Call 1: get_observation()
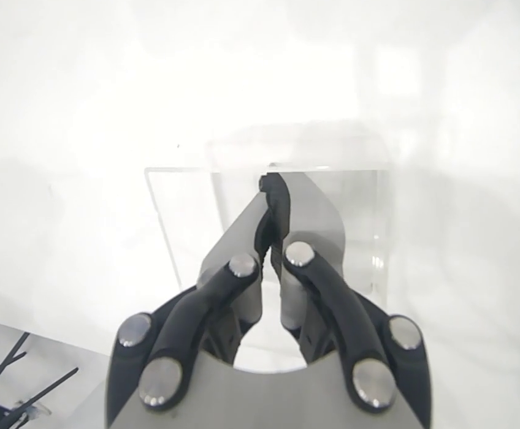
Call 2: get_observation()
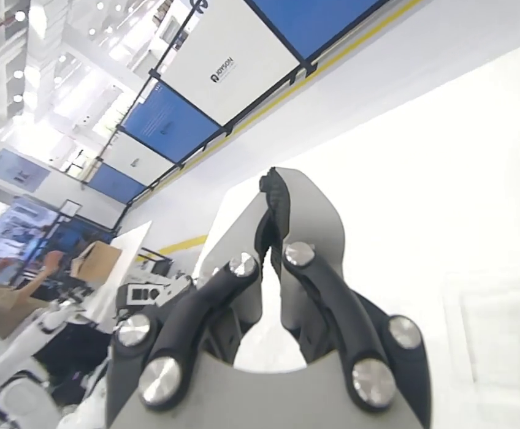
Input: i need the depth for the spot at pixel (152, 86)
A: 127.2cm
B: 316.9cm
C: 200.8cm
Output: B: 316.9cm
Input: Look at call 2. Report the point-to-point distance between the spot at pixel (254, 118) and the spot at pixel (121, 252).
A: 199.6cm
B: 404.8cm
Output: A: 199.6cm
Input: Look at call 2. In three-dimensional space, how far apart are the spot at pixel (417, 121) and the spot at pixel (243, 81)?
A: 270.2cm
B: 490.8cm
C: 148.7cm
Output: A: 270.2cm
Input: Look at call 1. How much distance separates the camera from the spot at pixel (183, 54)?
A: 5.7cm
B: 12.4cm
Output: B: 12.4cm
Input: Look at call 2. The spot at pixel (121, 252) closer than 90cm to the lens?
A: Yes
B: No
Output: B: No
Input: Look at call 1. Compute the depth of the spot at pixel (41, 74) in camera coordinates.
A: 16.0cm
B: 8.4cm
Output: A: 16.0cm
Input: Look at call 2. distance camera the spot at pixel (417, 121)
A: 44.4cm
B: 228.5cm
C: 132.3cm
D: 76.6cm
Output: A: 44.4cm
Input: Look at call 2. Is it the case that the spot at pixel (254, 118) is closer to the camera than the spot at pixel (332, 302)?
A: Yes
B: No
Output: B: No
